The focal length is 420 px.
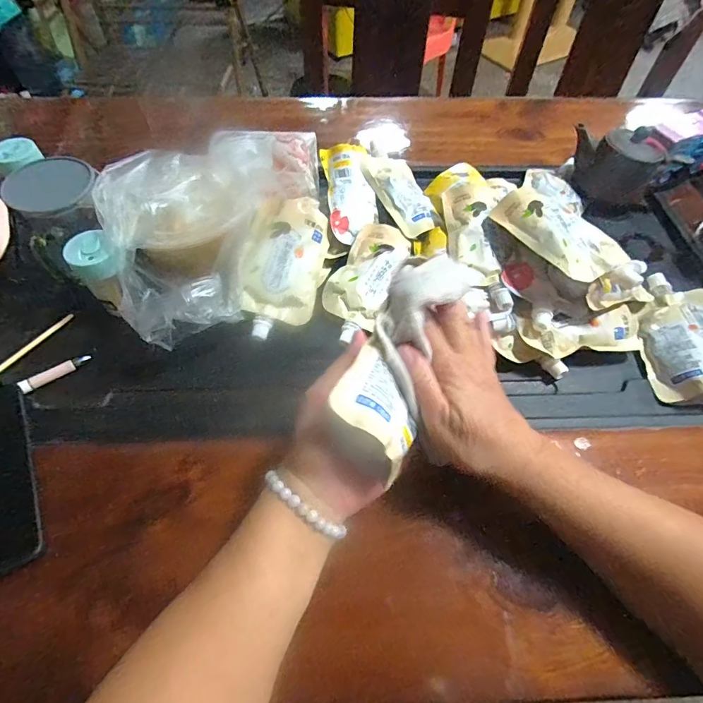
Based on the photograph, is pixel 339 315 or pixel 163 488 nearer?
pixel 163 488

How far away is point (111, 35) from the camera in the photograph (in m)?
1.742

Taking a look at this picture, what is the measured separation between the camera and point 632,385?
0.412 meters

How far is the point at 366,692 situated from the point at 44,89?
7.349 feet

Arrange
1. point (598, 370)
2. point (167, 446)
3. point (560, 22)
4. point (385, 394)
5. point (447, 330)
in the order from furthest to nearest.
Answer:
point (560, 22) > point (598, 370) > point (167, 446) > point (447, 330) > point (385, 394)

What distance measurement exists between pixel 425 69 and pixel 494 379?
97.2 cm

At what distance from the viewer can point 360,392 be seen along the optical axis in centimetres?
25.6

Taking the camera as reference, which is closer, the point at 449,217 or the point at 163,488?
the point at 163,488

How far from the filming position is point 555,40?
115.8cm

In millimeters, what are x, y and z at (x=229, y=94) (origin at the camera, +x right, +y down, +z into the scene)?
(-394, -830, 1344)

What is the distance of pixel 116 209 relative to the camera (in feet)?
1.324

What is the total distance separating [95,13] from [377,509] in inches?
88.71

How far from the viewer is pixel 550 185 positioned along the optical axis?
0.541 meters

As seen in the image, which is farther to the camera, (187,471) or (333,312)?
(333,312)

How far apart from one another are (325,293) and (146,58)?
212.8 cm

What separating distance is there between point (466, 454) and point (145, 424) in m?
0.277

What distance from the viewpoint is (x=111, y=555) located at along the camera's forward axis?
0.305m

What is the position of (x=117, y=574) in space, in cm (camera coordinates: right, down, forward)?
(-16.8, 16.1, 29.9)

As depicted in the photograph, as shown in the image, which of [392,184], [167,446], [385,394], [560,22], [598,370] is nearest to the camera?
[385,394]

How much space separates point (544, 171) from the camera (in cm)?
56.6

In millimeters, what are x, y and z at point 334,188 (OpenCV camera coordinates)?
(-20, -188, 478)

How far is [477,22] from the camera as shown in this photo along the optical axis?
2.957 feet

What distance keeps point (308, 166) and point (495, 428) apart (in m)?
0.387
